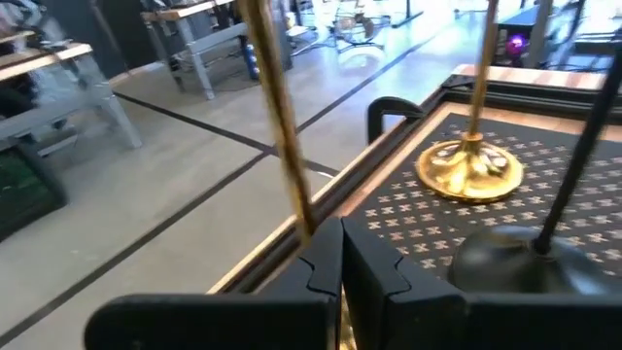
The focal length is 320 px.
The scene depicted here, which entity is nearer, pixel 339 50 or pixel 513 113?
pixel 513 113

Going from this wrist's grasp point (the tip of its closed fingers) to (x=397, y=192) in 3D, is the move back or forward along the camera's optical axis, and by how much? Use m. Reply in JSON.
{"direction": "forward", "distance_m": 0.125}

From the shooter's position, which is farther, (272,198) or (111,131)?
(111,131)

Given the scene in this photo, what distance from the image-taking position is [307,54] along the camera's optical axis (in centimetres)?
405.9

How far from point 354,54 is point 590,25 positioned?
7.067ft

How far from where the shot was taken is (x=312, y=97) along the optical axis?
292.3cm

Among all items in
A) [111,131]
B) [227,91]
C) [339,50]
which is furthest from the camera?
[339,50]

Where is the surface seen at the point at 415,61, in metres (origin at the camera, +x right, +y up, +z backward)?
(1.053, 1.202, -3.229)

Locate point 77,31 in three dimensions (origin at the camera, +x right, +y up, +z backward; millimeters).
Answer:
(-2848, 1772, -3757)

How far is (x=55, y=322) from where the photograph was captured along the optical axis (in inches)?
54.88

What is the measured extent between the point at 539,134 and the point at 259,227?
149.4 cm

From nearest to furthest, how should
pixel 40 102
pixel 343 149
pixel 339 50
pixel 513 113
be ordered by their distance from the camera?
1. pixel 513 113
2. pixel 40 102
3. pixel 343 149
4. pixel 339 50

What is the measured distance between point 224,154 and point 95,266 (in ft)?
3.528

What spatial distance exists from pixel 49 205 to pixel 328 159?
1.943 m

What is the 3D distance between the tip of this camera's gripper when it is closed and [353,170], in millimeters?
397

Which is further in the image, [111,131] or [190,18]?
[190,18]

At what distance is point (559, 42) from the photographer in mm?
2093

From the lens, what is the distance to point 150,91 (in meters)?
3.969

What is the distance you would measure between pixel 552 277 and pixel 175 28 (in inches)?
168.10

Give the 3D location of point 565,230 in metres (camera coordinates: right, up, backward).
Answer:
(0.157, -0.033, -0.194)

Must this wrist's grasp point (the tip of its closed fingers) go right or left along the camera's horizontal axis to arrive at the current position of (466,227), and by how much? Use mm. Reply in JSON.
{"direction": "right", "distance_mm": 88}

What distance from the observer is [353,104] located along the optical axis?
2655 mm

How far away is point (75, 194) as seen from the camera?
7.381 feet

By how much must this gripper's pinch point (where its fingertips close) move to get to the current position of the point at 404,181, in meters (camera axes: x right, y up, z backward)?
(0.061, 0.017, -0.133)

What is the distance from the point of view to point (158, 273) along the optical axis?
1.511 m

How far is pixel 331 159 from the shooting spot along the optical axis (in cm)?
203.2

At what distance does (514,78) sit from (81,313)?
184.0 cm
